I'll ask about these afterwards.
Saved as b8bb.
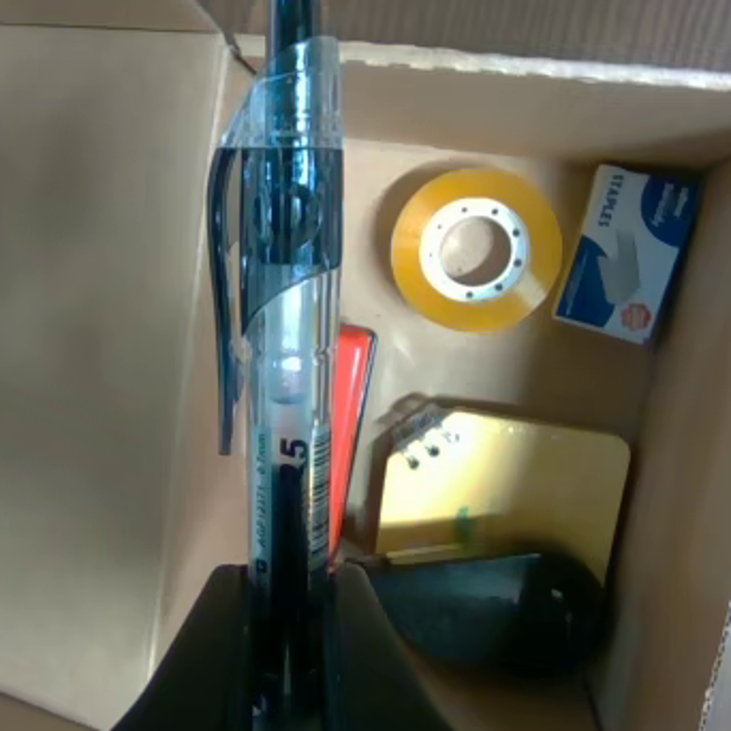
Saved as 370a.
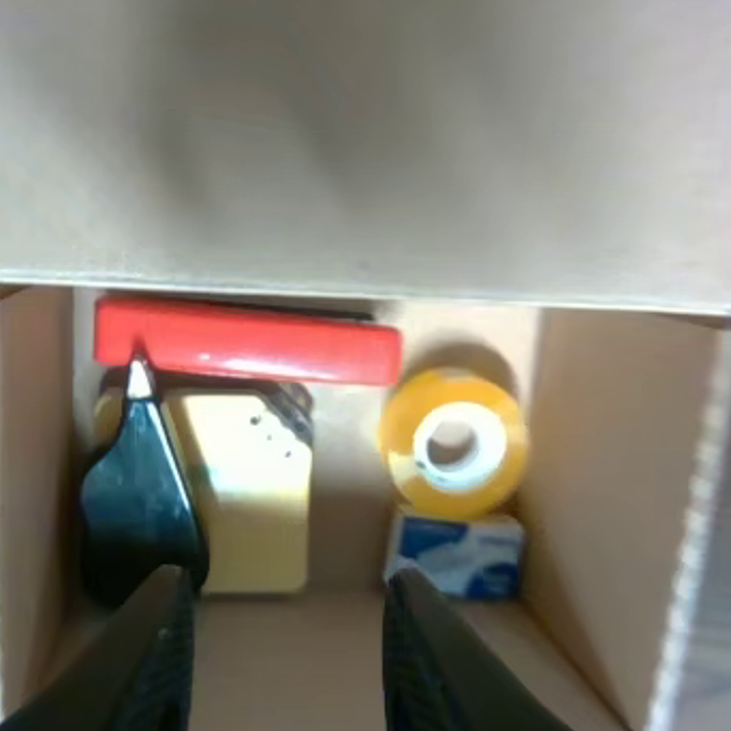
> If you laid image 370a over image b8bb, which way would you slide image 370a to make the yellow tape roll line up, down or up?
up
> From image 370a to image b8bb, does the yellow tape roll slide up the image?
yes
